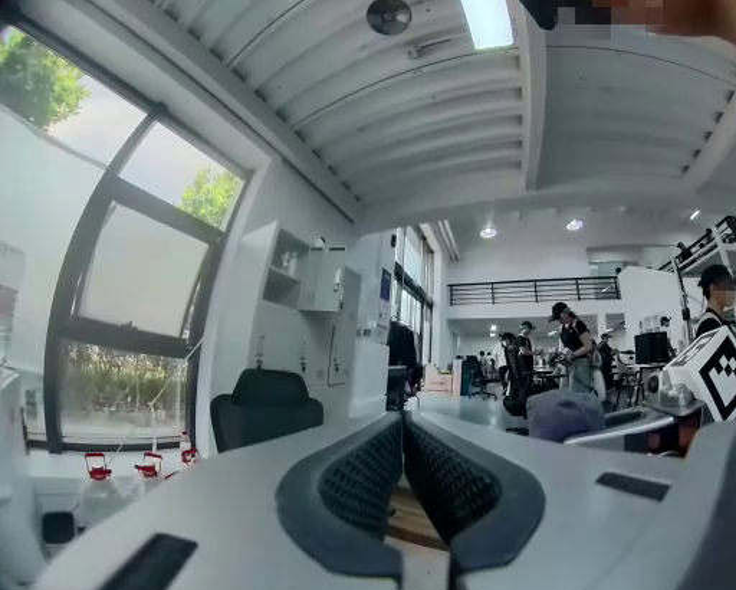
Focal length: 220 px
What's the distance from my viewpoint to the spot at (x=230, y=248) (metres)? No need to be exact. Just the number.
1.52
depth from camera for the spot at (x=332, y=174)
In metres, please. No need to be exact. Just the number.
2.22
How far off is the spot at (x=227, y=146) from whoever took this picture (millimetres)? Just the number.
1516
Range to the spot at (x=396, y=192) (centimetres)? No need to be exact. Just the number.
240
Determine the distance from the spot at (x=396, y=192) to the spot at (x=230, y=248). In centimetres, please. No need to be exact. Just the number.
181
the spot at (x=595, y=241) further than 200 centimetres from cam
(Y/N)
Y
